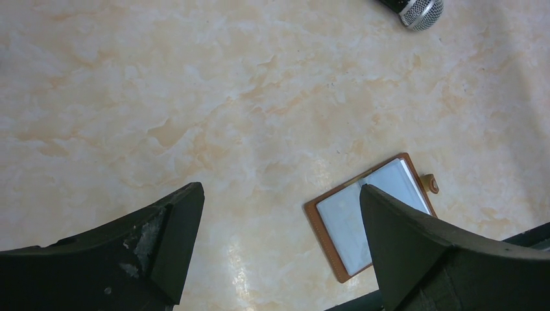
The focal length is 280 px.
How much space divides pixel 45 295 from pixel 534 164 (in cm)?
57.0

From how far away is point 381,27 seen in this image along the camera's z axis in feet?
1.286

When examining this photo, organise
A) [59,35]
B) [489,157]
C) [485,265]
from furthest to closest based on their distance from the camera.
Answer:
1. [489,157]
2. [59,35]
3. [485,265]

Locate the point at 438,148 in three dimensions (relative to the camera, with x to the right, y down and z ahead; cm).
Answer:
(22.2, -1.0, 38.8)

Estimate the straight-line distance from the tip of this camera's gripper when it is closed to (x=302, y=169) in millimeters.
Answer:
194

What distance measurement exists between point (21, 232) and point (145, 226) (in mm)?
283

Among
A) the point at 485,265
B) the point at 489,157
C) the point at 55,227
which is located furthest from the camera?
the point at 489,157

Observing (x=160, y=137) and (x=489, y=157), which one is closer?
(x=160, y=137)

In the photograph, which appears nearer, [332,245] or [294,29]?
[332,245]

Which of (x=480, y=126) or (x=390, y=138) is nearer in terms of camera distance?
(x=390, y=138)

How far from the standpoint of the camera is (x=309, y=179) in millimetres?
342

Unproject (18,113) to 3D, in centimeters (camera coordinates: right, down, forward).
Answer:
(-26.6, -4.3, 28.2)

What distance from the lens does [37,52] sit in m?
0.293

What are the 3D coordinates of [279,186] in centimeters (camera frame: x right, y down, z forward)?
(0.0, 3.6, 33.3)

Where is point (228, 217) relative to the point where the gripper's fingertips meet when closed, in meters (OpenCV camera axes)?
(-0.057, 0.050, 0.166)

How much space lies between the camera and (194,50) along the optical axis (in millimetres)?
330

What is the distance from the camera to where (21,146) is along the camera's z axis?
0.279m

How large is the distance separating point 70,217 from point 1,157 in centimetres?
8.7

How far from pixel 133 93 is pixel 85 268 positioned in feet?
0.954

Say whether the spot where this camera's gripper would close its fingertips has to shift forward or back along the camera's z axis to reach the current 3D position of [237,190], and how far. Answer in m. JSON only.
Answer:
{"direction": "forward", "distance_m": 0.172}

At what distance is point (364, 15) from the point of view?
388mm

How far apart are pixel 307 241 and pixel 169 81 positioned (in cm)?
24.6

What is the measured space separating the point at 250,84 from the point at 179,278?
263 millimetres

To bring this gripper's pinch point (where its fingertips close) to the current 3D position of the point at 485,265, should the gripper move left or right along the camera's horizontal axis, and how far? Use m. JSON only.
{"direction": "right", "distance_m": 0.043}

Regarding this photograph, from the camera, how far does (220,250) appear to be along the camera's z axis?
0.309m

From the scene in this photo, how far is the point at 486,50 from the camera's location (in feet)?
1.408

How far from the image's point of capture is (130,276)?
7.9 centimetres
